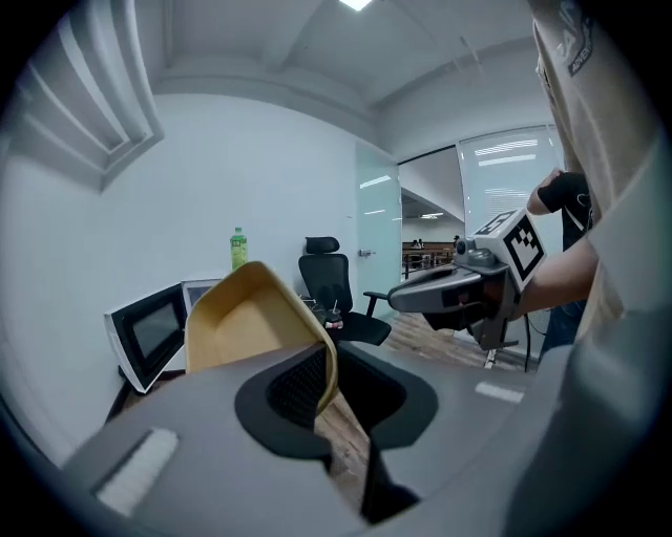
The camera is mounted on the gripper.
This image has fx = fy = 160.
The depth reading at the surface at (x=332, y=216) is 158 cm.
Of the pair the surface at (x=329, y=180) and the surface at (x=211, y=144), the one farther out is the surface at (x=329, y=180).
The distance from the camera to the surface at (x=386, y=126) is 201 cm.
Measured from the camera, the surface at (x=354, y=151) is 167 cm away.
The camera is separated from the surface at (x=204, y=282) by 53 cm.
